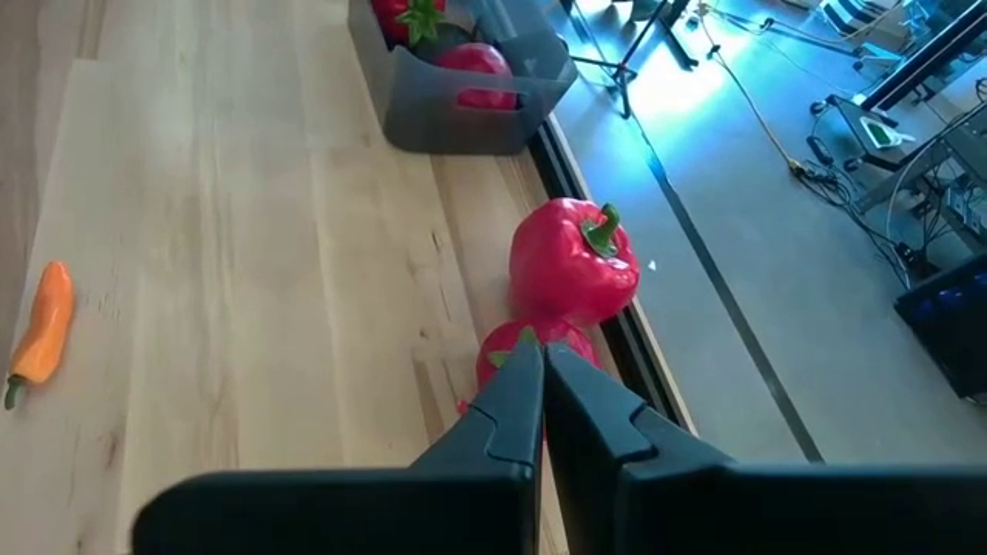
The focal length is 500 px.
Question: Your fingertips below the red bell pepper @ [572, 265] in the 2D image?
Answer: Yes.

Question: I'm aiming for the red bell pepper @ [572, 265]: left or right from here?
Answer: Right, judging by the image.

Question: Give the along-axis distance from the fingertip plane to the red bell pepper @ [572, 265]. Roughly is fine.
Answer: About 17cm, forward only.

